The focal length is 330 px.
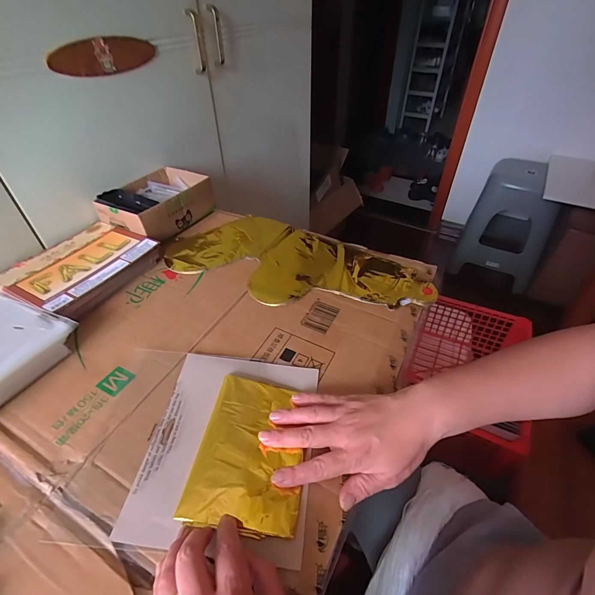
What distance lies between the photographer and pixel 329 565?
276 millimetres

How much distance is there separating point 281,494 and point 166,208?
504 mm

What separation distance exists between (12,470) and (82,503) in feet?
0.295

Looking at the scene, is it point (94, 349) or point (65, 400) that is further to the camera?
point (94, 349)

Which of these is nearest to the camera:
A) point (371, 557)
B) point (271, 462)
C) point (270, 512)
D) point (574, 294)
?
point (270, 512)

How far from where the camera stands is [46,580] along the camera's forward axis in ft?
0.873

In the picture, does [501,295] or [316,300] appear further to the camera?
[501,295]

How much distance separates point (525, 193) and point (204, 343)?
6.152 feet

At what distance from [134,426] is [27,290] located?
29.4cm

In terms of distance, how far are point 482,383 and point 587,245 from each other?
1732 millimetres

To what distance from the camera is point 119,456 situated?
334mm

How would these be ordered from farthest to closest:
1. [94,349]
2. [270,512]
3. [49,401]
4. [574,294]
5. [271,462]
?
1. [574,294]
2. [94,349]
3. [49,401]
4. [271,462]
5. [270,512]

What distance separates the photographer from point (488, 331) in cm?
90.3

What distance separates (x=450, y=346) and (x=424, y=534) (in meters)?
0.618

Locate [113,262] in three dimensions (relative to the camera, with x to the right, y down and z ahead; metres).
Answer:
(-0.296, -0.056, 0.536)

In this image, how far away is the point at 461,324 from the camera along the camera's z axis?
0.930 m

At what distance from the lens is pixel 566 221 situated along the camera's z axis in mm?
1557

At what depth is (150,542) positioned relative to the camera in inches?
11.20

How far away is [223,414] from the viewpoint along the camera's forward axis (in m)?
0.358

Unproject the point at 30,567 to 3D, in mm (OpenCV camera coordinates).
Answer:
(-218, 220, 272)

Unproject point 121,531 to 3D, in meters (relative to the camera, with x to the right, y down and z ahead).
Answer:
(-0.153, 0.204, 0.290)

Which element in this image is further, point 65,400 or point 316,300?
point 316,300

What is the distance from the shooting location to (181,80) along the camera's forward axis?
713mm
